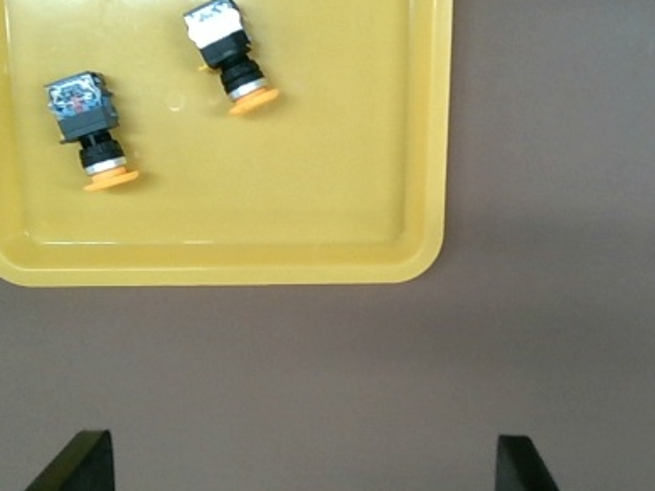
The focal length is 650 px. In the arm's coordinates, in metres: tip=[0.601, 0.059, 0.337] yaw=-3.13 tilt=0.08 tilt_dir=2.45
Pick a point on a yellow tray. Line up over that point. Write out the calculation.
Yellow tray: pixel (367, 145)
Going straight down, the gripper lands at: (307, 216)
Error right in the image ≈ 0.047 m
Error up in the image ≈ 0.053 m
Image right, in the arm's axes = (cos(yaw), sin(yaw)) = (cos(-3.13), sin(-3.13)) = (-1.000, -0.012)
Image up, in the arm's axes = (-sin(yaw), cos(yaw)) = (0.012, -1.000)
Move = error right × image right + error up × image up = 0.047 × (-1.000, -0.012) + 0.053 × (0.012, -1.000) = (-0.046, -0.054) m
New position = tip + move = (0.601, 0.059) + (-0.046, -0.054) = (0.555, 0.005) m
Distance to move = √((-0.046)² + (-0.054)²) = 0.071 m
Lined up before the move (within 0.02 m)? 0.071 ≥ 0.02, so no
